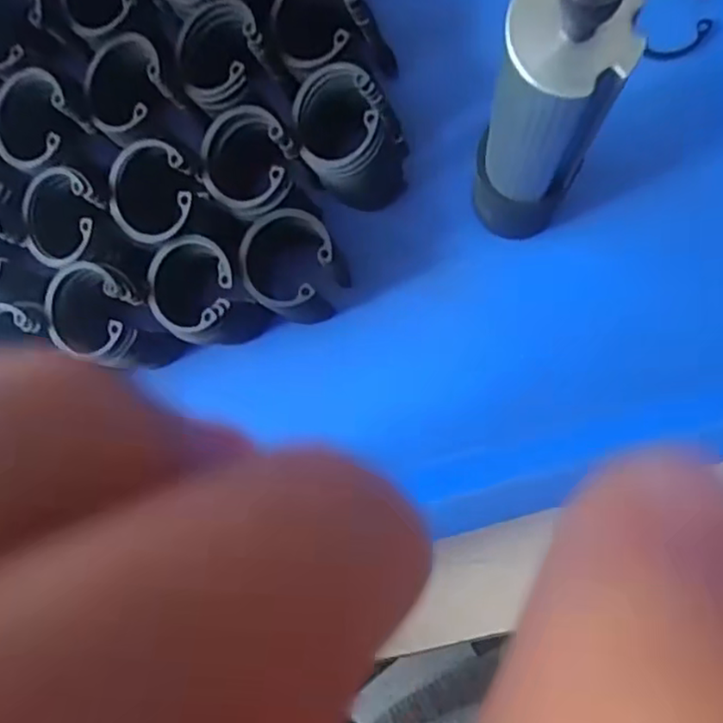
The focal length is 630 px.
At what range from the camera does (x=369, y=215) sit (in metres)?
0.272

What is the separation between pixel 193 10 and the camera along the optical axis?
0.254 metres

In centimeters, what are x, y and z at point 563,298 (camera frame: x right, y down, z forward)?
(8.7, -2.7, 27.0)

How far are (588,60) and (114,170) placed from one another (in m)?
0.179

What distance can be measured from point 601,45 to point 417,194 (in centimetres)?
13.1

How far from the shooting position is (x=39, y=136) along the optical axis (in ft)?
0.836

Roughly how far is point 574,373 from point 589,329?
0.020 meters

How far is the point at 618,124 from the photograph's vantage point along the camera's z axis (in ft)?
0.863

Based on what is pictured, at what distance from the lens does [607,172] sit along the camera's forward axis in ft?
0.867

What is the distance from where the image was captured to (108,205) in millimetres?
253

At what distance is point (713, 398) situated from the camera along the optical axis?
9.88 inches

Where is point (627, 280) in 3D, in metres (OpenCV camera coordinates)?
(0.113, -0.034, 0.266)

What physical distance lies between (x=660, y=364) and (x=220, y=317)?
18.0 cm

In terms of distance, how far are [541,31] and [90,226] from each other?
0.176 m

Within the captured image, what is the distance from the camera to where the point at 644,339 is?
0.866ft

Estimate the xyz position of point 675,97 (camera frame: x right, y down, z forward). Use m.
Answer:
(0.126, -0.105, 0.258)

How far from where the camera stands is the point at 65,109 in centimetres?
25.3

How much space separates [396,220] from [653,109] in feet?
0.368
